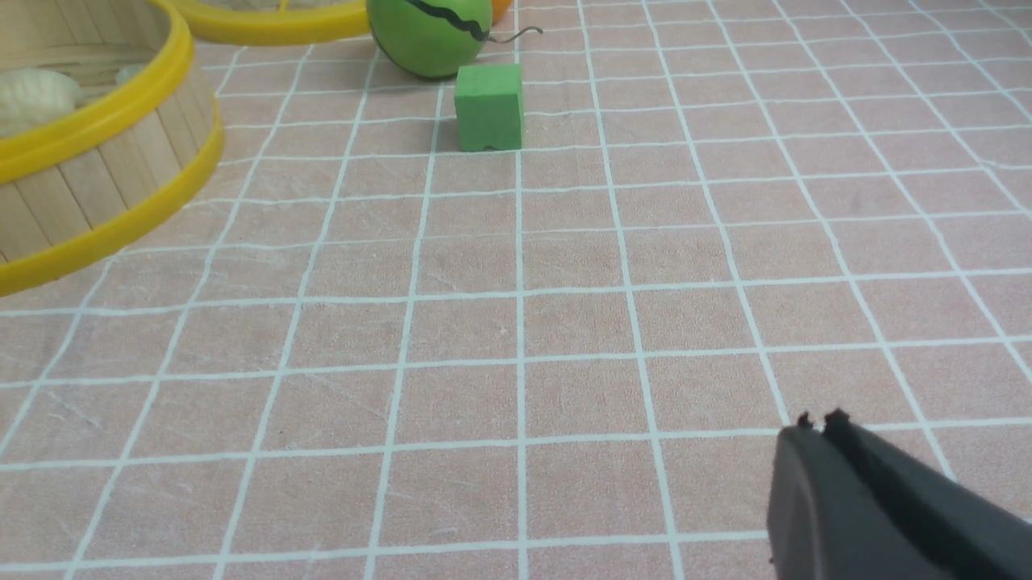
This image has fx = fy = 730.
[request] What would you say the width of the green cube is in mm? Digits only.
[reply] 36
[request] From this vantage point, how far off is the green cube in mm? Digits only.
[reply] 390
